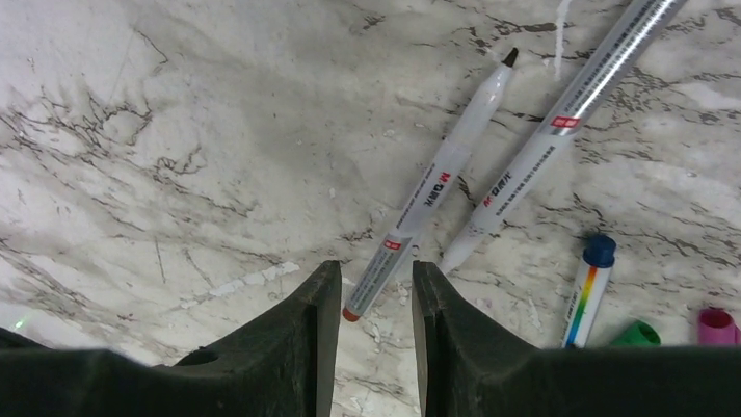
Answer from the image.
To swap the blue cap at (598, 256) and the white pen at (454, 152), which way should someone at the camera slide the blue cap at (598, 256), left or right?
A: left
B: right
A
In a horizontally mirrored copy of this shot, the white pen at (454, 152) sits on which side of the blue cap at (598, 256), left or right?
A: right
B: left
A
